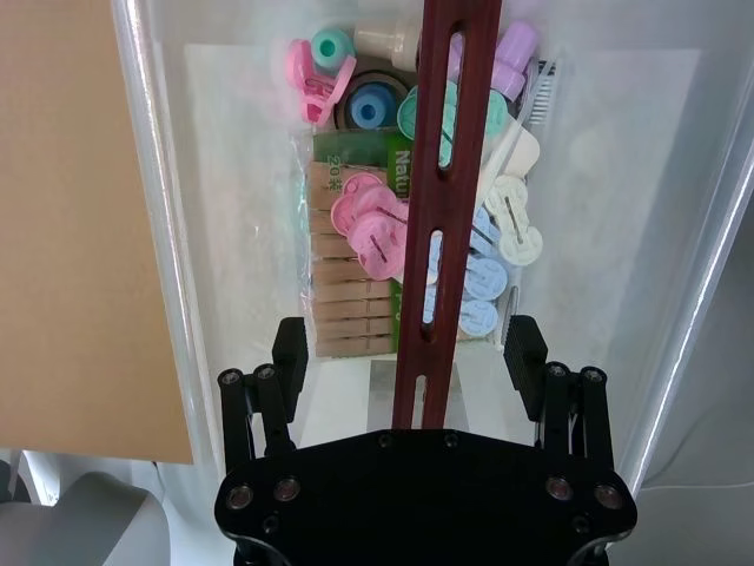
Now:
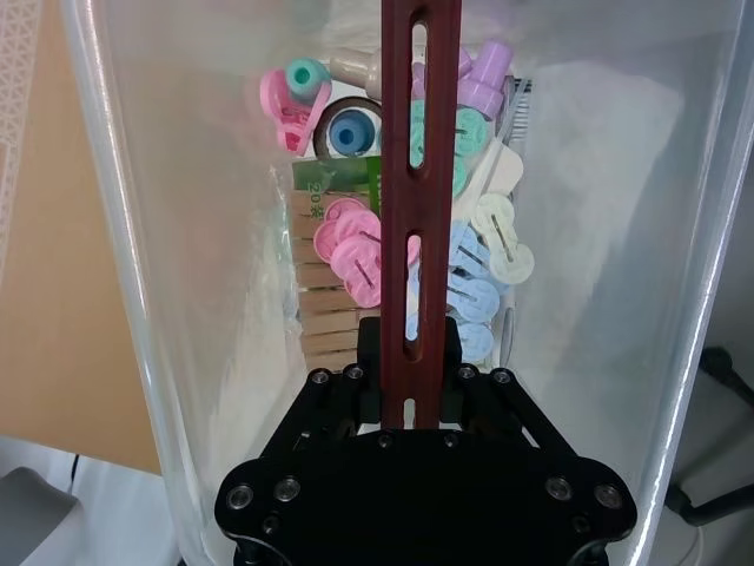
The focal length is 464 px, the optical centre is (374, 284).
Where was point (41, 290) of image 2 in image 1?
[16, 317]
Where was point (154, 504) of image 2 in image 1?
hidden
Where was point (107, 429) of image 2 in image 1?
[136, 439]
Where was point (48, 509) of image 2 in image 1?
[118, 515]
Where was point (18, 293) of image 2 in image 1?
out of view
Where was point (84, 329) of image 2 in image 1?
[73, 347]
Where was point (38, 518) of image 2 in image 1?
[109, 525]
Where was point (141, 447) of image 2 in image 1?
[175, 450]
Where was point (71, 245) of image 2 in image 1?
[22, 264]
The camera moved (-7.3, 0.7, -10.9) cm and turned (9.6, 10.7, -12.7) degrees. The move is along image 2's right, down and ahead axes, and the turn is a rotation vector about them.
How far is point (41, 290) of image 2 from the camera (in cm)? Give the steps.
Same point in image 1: (16, 317)
Lens distortion: small
Without the rotation = (16, 317) rotated by (-9.6, -10.7, 12.7) degrees = (-161, 302)
Disparity in x = -161 - 41 = -202 px
Pixels from centre = -161 - 374 = -535 px
Depth = (focal length × move right - pixels from centre × move ahead) / disparity = (464 × (-7.3) - (-535) × (-10.9)) / (-202) = (-3387.2 - 5831.5) / (-202) = -9218.7 / (-202) = 45.6 cm
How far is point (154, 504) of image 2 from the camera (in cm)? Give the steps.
Same point in image 1: hidden, so can't triangulate
Depth by eye ≈ 81.2 cm
